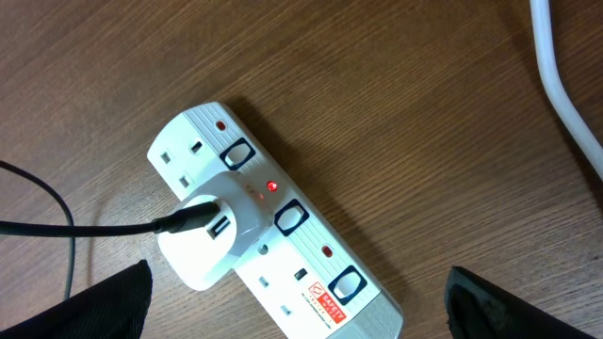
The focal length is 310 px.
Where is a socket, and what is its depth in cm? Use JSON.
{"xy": [311, 254], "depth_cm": 19.0}
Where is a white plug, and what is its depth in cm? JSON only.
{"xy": [203, 239], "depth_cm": 16.9}
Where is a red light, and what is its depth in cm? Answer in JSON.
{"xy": [271, 186], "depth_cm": 19.9}
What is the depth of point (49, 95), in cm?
27.1
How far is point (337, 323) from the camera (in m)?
0.185
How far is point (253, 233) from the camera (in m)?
0.169
